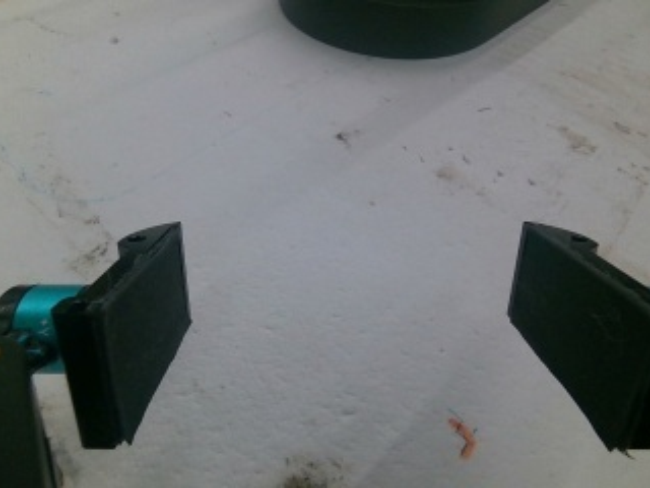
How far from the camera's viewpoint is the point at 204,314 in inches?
5.93

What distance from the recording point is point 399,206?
188 mm

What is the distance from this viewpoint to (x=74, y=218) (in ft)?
0.565

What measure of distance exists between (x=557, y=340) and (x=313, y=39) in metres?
0.238

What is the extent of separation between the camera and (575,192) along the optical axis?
0.201m

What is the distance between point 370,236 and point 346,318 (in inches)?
1.51

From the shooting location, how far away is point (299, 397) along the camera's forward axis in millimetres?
135

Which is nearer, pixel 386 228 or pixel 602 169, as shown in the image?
pixel 386 228

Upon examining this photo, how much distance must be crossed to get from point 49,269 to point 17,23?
7.95 inches

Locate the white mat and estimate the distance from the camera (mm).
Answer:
(307, 306), 156 mm

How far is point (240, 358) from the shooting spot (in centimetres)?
14.2

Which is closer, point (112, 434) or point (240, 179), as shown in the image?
point (112, 434)

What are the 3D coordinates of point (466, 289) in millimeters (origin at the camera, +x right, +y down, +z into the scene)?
(52, 17, 164)

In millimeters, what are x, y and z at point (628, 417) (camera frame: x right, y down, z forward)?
(50, 28, 73)

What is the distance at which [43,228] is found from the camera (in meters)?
0.169

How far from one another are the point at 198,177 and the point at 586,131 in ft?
0.642

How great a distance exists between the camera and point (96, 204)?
17.8cm

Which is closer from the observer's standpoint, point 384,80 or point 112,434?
point 112,434
